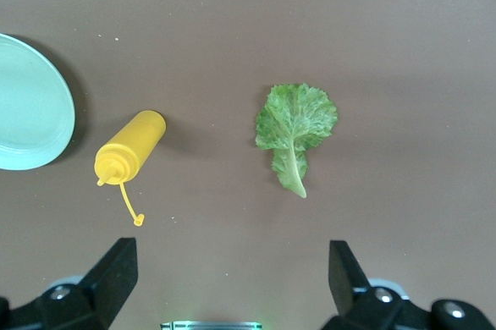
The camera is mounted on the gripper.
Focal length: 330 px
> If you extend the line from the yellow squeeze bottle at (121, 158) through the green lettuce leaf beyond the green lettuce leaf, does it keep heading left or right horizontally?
Right
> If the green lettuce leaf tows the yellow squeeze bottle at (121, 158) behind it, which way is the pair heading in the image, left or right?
Right
